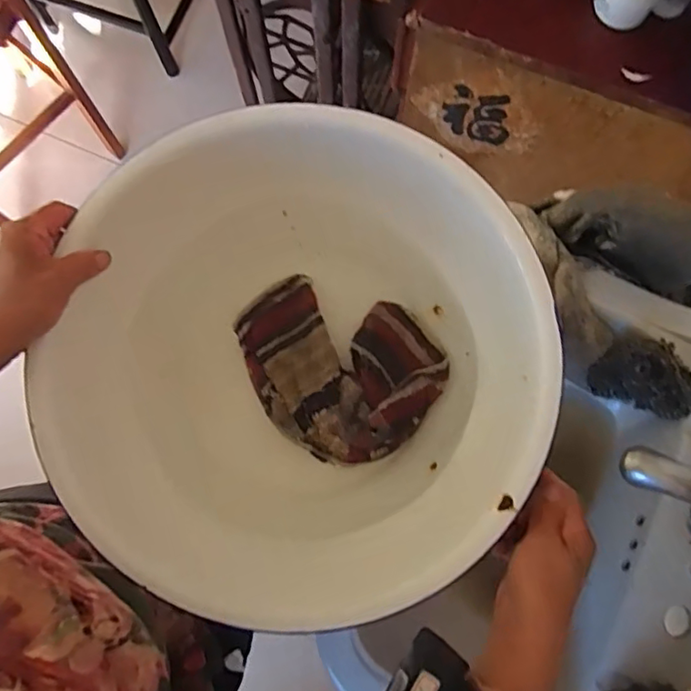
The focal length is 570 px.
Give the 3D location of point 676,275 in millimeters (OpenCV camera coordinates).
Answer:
(310, -66, 530)

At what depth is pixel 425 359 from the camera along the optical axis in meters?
0.512

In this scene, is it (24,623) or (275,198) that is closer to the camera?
(24,623)

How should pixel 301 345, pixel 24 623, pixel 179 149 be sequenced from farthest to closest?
1. pixel 301 345
2. pixel 179 149
3. pixel 24 623

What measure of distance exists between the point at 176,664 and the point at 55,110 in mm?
1217

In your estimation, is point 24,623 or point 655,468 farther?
point 655,468

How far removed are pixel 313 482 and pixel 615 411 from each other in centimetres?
33.9

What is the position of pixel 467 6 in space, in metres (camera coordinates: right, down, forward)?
(0.145, -0.402, 0.673)

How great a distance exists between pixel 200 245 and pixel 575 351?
38.0cm

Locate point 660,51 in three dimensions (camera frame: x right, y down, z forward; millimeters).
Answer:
(359, -335, 646)

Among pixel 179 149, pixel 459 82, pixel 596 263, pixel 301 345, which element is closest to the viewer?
pixel 179 149

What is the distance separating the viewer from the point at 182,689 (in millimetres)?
411

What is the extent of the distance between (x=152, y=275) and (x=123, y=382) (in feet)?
0.357

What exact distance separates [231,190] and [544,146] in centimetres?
49.0

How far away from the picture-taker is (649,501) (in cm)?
53.9

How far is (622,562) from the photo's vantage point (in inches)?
20.95

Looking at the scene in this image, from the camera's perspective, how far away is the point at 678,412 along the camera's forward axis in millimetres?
543

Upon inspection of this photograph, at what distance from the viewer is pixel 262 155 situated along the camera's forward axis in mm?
483

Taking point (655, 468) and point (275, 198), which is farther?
point (275, 198)

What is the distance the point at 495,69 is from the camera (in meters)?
0.683

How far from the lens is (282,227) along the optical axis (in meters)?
0.536

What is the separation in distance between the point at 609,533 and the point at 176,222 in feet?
1.654

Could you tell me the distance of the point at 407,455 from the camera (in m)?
0.517
